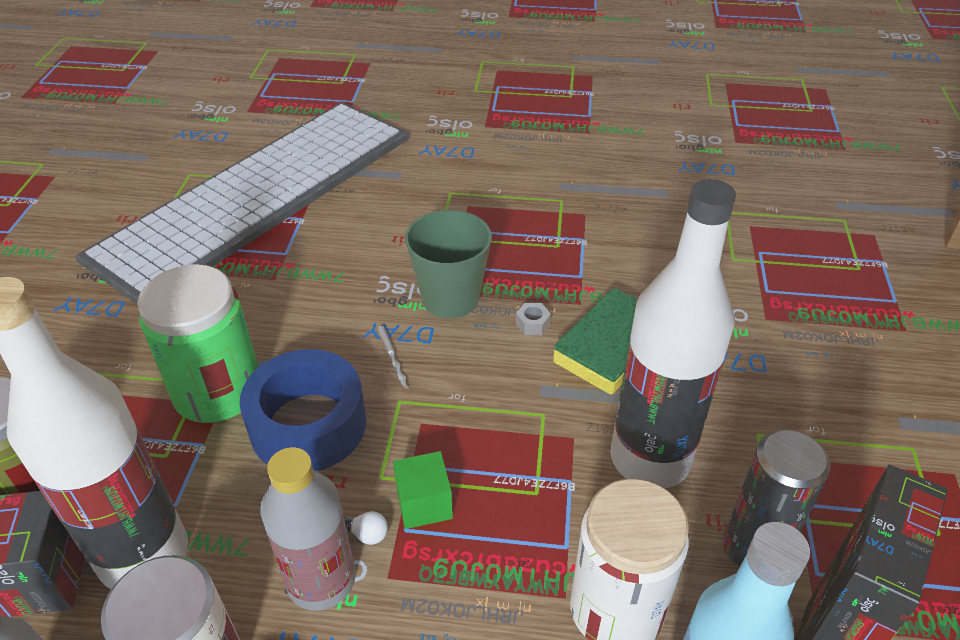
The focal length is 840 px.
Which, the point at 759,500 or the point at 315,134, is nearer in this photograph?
the point at 759,500

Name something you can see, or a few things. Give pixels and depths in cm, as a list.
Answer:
- box (878,563): 49.0 cm
- bulb (367,527): 70.1 cm

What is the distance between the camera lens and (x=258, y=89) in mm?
1261

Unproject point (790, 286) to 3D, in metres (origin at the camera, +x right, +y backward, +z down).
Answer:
(0.351, -0.947, -0.038)

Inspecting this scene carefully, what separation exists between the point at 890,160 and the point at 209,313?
90.4 centimetres

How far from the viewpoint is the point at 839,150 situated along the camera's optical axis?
114.0 cm

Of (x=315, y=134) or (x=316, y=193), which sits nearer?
(x=316, y=193)

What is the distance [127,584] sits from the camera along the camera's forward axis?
574 mm

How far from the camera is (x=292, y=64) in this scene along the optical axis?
4.314ft

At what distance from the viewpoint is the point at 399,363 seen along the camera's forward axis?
85.9 cm

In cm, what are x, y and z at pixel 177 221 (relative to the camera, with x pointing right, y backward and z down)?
(-36.5, -101.1, -11.9)

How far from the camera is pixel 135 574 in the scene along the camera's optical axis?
1.901ft

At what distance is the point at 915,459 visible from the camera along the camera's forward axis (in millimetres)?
779

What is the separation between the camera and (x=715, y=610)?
50.9cm

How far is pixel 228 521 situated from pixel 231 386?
12.6 centimetres

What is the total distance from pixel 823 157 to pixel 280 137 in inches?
28.96

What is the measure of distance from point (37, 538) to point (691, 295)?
1.717 ft
